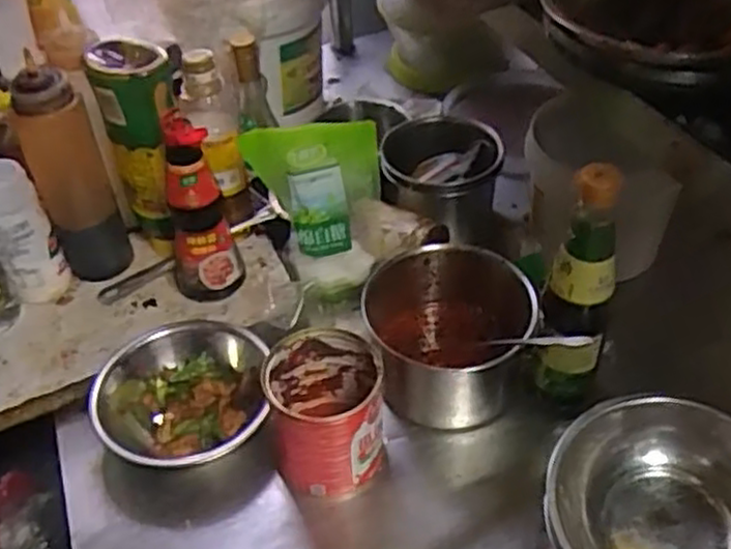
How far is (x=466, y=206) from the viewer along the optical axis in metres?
0.98

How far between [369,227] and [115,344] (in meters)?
0.30

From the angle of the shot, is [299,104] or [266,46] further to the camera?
[299,104]

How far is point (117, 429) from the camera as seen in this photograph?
0.74m

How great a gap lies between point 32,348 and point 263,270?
25.3 cm

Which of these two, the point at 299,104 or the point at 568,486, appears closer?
the point at 568,486

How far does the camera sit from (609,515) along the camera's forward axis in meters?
0.64

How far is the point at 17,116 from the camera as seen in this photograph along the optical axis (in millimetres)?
744

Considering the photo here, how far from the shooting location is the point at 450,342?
30.85 inches

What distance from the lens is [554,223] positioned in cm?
87.0

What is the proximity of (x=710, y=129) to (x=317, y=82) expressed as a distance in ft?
2.21

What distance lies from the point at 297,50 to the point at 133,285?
16.71 inches

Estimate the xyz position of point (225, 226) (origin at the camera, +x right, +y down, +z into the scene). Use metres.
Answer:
(-0.145, -0.050, 0.803)

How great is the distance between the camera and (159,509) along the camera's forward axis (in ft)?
2.30

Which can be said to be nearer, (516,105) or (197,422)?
(197,422)

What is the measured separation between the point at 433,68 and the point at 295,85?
0.28m

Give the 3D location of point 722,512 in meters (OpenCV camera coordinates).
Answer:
(0.279, 0.186, 0.608)

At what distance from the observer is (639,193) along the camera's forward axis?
762 millimetres

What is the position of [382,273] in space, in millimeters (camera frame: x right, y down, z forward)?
(17, -1, 793)

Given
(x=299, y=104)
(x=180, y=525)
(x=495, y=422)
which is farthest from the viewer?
(x=299, y=104)

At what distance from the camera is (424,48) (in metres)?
1.22

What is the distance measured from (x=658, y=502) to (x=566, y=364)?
140 mm

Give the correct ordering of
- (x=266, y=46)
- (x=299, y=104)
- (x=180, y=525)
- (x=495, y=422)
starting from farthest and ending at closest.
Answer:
(x=299, y=104) → (x=266, y=46) → (x=495, y=422) → (x=180, y=525)
